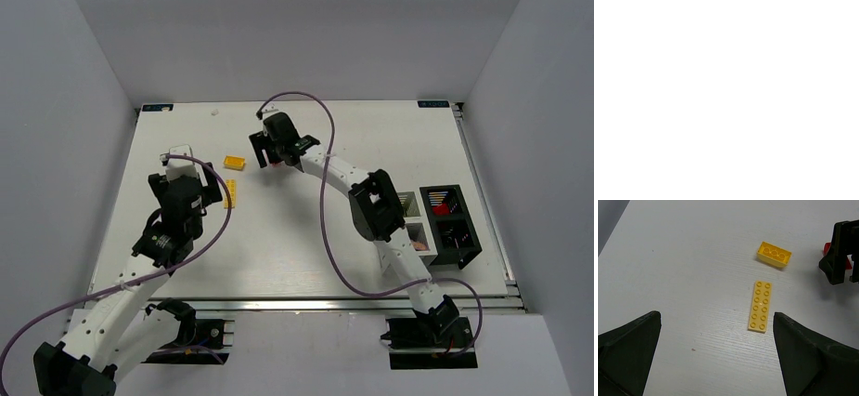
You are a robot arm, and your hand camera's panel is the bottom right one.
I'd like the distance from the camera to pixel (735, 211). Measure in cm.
The depth is 46.9 centimeters.
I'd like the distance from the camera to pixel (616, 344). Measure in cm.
The depth is 8.9 centimeters.
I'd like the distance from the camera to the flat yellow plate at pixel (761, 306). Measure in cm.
The depth is 37.6 centimeters.
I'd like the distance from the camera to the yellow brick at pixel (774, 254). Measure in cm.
The depth is 40.9 centimeters.
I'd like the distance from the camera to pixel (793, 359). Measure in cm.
The depth is 10.6 centimeters.
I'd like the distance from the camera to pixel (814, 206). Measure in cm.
The depth is 47.9 centimeters.
